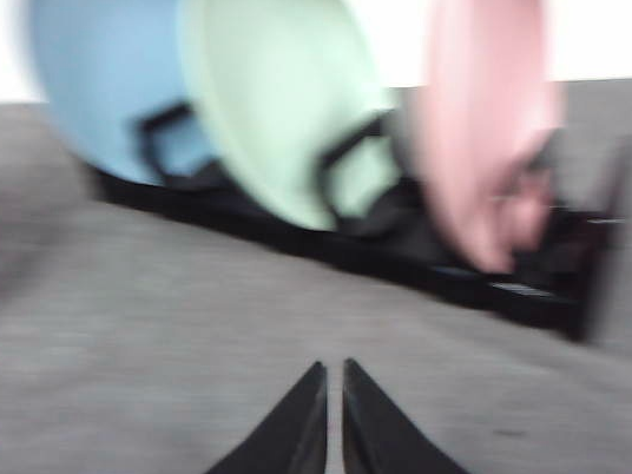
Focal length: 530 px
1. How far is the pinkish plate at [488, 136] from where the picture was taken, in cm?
34.0 centimeters.
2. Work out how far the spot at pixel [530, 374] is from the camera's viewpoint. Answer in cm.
27.0 centimeters.
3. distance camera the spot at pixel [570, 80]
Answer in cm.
67.0 centimeters.
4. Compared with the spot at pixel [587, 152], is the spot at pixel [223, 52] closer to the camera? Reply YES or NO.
YES.
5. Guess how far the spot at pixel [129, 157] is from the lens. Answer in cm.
43.6 centimeters.
